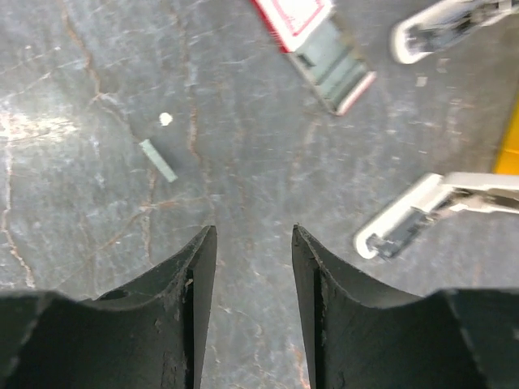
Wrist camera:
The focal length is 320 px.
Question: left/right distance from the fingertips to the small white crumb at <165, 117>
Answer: 5.1 centimeters to the left.

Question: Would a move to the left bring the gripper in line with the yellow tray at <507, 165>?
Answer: Nope.

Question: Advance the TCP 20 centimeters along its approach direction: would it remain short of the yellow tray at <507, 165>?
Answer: Nope.

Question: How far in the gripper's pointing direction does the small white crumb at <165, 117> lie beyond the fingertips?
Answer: 7.1 centimeters.

